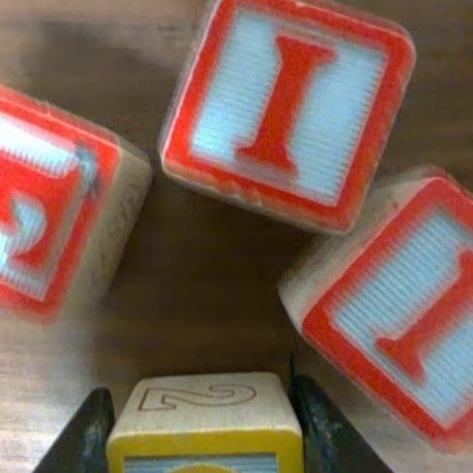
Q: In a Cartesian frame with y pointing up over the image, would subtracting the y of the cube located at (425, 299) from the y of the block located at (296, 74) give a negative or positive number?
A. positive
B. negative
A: A
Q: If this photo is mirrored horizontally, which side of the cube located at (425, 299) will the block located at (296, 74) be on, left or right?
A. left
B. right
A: B
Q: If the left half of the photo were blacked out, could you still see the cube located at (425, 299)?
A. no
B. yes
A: B
